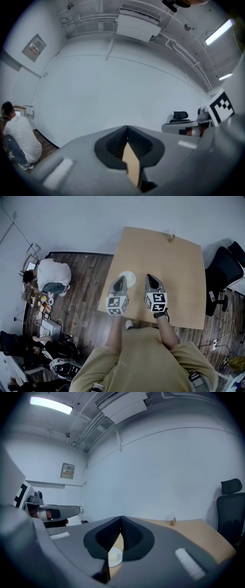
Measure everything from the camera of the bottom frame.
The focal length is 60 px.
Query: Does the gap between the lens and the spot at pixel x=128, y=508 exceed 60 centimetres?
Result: yep
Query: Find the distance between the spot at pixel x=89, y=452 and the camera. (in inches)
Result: That's 71.0 inches.
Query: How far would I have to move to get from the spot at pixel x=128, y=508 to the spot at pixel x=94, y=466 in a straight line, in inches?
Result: Somewhere around 57.3 inches.
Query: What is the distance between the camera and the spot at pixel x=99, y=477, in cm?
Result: Somewhere near 131.5 centimetres.
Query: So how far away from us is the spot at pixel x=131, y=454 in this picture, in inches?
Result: I'd say 34.9 inches.
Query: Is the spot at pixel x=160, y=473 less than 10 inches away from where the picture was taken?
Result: nope
